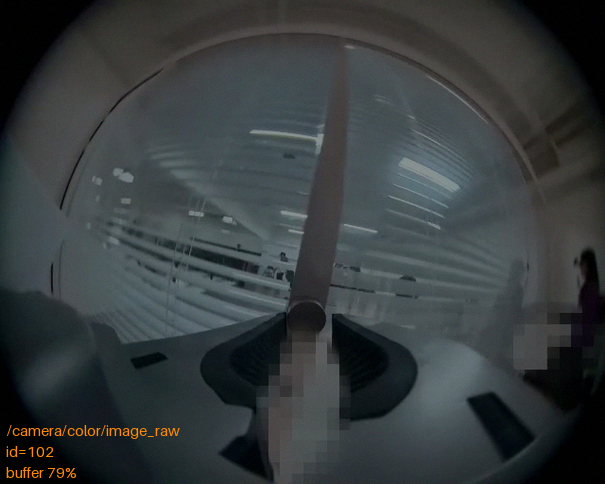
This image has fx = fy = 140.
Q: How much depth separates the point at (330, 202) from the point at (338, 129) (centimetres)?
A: 2.1 centimetres
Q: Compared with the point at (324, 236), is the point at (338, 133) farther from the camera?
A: yes
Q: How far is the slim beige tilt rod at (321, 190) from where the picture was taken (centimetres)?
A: 13.9 centimetres
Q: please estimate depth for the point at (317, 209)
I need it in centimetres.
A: 13.6 centimetres
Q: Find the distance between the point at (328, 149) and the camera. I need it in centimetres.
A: 14.9 centimetres
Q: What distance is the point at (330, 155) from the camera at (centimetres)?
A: 14.7 centimetres
